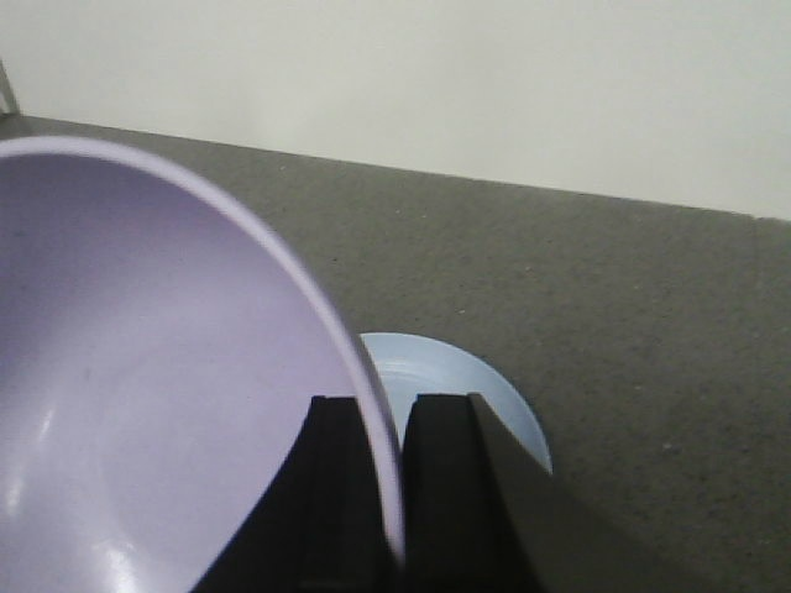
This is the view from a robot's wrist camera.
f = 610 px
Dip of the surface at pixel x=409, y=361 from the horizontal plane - 31°
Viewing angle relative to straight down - 49°
